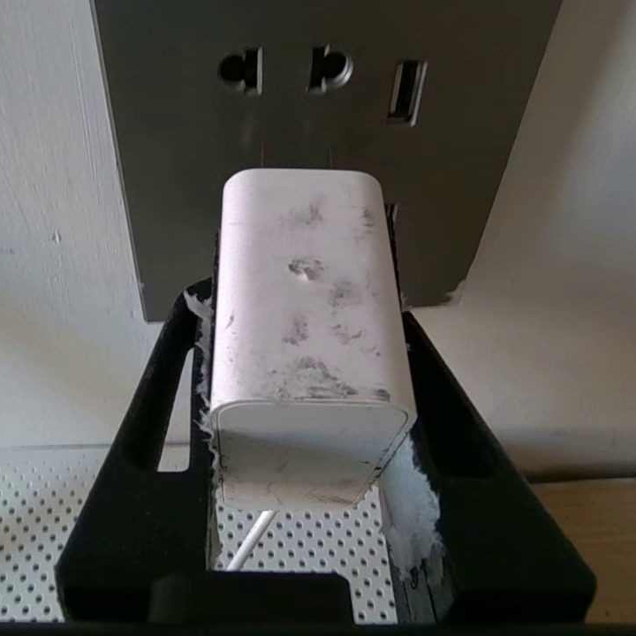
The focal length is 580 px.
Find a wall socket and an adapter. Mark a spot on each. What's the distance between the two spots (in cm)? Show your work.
Wall socket: pixel (322, 98), depth ≈ 11.5 cm
Adapter: pixel (307, 319), depth ≈ 9.0 cm
Difference in the image plane ≈ 4.5 cm
Depth difference = 11.5 - 9.0 = 2.5 cm
Distance = √(difference in the image plane² + depth difference²) = √(4.5² + 2.5²) = 5.1 cm
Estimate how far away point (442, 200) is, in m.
0.133
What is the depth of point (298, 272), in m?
0.095
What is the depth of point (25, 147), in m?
0.129
